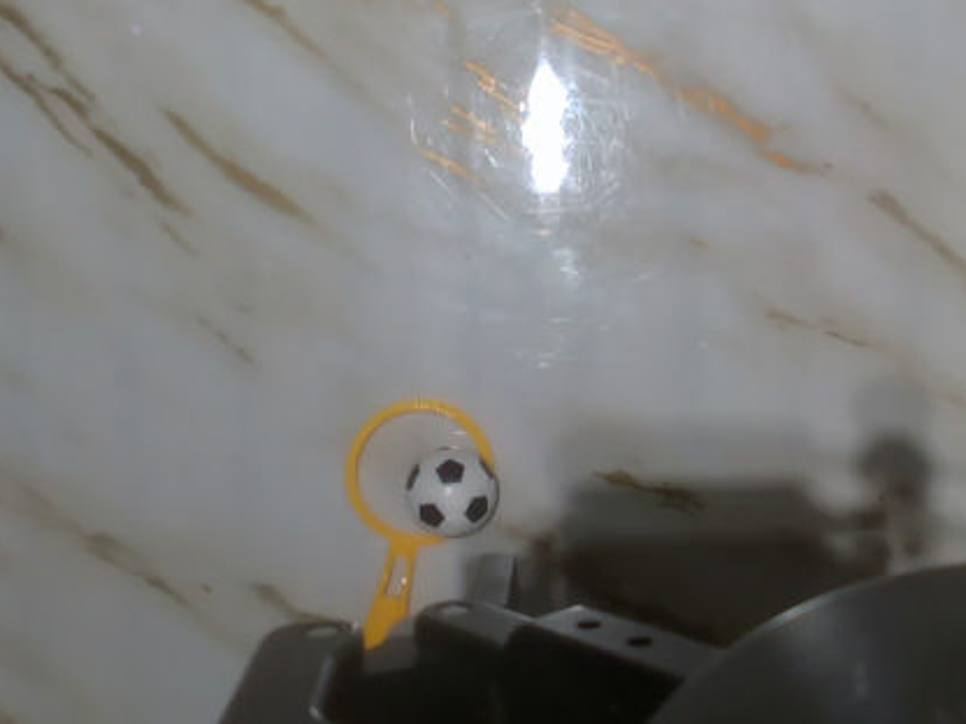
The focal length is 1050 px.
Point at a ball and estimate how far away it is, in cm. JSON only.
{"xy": [451, 479], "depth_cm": 39.8}
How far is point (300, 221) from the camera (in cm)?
42.6
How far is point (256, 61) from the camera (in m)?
0.424
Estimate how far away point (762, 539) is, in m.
0.429
